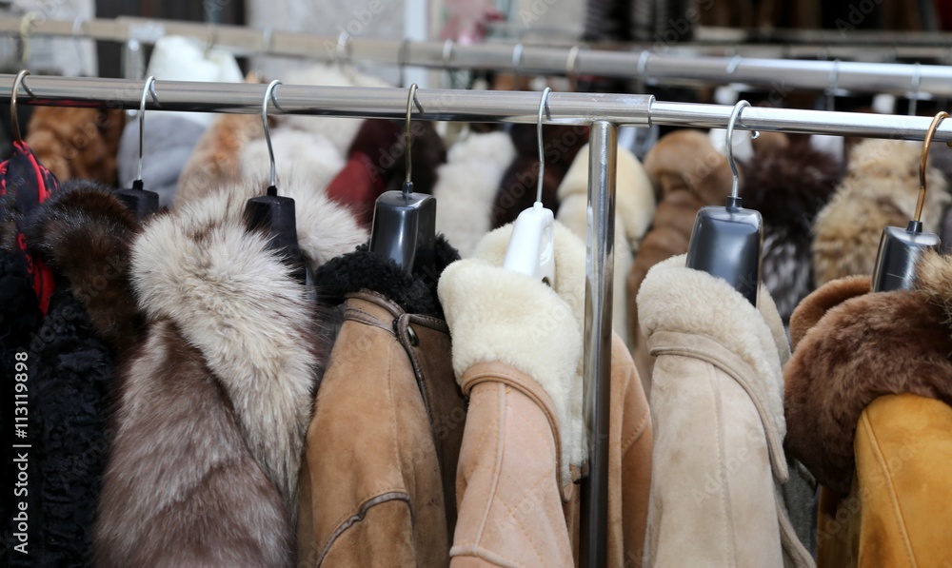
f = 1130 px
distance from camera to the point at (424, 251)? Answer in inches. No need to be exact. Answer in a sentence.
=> The point at (424, 251) sits about 42 inches away.
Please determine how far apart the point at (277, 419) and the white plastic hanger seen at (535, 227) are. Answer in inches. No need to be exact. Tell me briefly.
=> Around 11 inches.
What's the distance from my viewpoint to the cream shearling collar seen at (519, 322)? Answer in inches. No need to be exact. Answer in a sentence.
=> The camera is 37 inches from the cream shearling collar seen at (519, 322).
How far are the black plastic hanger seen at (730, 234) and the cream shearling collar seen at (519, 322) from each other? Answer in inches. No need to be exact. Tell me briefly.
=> Approximately 8 inches.
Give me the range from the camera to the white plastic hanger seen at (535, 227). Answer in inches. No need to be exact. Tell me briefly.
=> 40 inches, roughly.
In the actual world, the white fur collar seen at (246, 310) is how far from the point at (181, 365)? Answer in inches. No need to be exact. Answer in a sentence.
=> That's roughly 3 inches.
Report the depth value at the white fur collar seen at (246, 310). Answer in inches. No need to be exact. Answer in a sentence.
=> The depth is 38 inches.
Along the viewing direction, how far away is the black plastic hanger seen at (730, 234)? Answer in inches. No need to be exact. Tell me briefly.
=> Looks like 39 inches.
